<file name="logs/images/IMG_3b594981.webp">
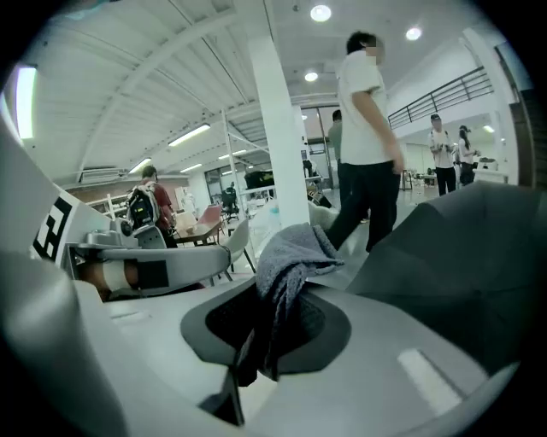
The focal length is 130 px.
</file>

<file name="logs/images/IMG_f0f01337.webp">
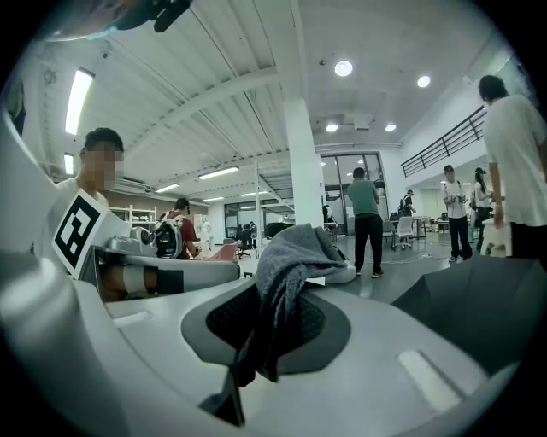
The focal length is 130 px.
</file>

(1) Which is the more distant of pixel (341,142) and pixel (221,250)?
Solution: Pixel (341,142) is deeper.
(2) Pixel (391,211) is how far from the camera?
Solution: The camera is 16.0 ft from pixel (391,211).
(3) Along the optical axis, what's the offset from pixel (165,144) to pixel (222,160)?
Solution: By about 3.5 ft.
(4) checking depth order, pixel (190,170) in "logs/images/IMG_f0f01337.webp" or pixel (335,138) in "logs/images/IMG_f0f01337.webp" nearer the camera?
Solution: Going with pixel (190,170) in "logs/images/IMG_f0f01337.webp".
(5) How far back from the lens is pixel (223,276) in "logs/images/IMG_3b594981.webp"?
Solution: It's about 5.1 ft away.
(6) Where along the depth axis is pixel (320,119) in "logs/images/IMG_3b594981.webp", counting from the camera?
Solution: It's 17.2 ft away.
